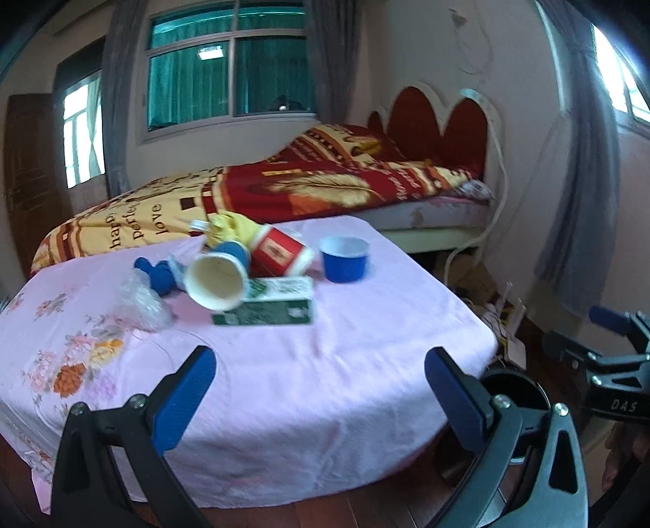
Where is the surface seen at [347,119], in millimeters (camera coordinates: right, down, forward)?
(268, -1398, 1867)

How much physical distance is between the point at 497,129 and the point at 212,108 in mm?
2060

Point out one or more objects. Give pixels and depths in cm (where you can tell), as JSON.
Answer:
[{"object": "upright blue bowl", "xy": [344, 257], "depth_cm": 35.2}, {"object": "pink cloth", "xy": [284, 366], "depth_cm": 24.4}, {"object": "crumpled clear wrapper", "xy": [140, 301]}, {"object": "green carton", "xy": [268, 305], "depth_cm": 28.7}, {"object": "tipped blue paper cup", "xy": [219, 276], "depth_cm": 26.6}, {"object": "bed", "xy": [325, 191], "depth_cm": 69.4}]

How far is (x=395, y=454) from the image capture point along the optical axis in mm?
313

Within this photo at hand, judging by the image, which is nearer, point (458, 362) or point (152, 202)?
point (458, 362)

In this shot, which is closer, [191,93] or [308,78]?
[191,93]

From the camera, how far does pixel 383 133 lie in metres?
1.658

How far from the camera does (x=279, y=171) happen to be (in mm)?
973

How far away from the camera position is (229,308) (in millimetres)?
272

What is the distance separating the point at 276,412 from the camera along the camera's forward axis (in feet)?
0.651

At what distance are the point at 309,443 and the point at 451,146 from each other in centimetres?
134.8

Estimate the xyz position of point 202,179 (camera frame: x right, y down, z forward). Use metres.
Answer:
(-0.524, -0.443, 0.979)

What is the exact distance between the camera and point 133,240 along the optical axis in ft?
1.893

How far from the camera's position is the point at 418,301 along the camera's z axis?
1.078 feet

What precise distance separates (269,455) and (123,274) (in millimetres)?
476

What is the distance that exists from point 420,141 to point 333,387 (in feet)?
4.926

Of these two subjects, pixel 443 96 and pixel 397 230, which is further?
pixel 443 96

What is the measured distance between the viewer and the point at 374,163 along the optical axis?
115.2 cm
